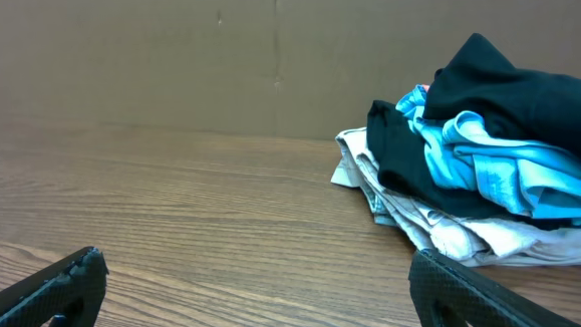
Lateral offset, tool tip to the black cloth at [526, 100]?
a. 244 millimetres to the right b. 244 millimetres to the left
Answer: a
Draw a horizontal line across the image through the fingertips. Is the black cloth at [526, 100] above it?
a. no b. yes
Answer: b
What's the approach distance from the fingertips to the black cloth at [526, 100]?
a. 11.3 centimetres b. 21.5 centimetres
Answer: b
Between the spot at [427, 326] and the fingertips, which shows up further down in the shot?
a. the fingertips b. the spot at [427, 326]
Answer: b
